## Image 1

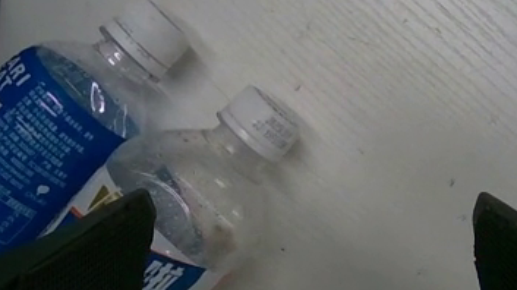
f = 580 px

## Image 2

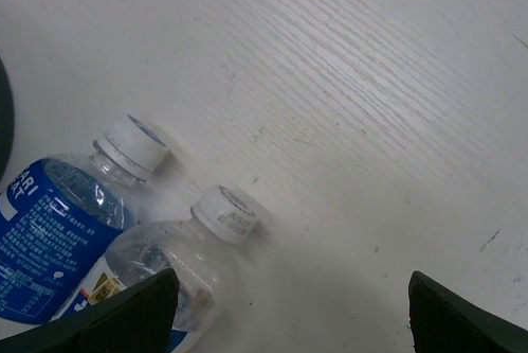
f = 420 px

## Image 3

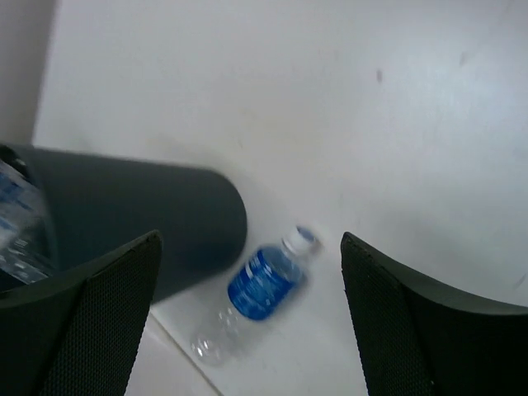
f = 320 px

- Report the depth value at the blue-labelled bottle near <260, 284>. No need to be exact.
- 35 centimetres.
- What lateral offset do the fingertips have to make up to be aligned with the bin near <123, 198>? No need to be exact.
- 12 centimetres to the left.
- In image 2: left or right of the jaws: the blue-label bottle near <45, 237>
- Left.
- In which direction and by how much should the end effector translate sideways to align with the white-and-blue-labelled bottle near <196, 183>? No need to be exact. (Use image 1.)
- 4 centimetres to the left.
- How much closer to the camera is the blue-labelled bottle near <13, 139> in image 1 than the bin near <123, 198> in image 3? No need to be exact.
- 7 centimetres.
